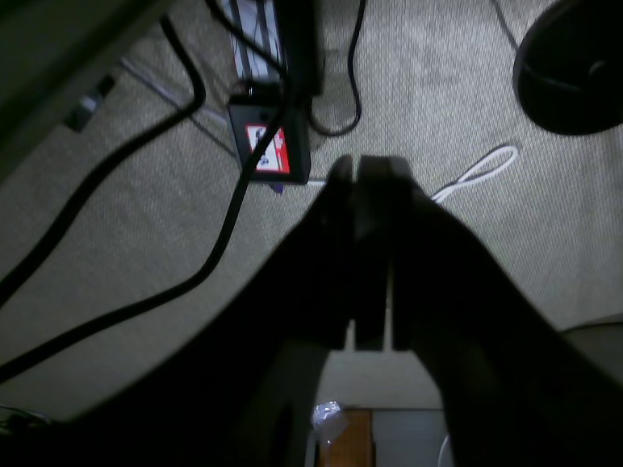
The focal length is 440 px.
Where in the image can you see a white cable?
(478, 168)

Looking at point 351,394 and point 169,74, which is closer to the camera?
point 169,74

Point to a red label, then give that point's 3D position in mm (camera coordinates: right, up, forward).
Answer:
[269,150], at (-58, 119, 652)

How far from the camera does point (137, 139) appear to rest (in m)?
0.774

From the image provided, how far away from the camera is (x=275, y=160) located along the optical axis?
2.180 feet

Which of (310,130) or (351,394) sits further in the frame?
(351,394)

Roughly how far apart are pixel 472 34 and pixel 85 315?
1108mm

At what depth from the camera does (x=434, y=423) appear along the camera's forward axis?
1.581 m

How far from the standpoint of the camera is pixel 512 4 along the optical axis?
0.534 m

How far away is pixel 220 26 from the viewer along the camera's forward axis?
614mm

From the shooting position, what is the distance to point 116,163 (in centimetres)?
81.9

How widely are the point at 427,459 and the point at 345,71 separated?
1.420m

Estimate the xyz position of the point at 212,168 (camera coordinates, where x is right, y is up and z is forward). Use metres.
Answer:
(-0.167, 0.114, 0.804)

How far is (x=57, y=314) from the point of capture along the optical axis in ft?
3.980

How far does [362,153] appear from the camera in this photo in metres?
0.737

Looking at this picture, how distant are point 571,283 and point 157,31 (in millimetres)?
929

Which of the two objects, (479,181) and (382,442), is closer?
(479,181)

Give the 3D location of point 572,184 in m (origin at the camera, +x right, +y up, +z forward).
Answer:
(0.461, 0.087, 0.723)

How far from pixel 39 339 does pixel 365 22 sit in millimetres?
1230
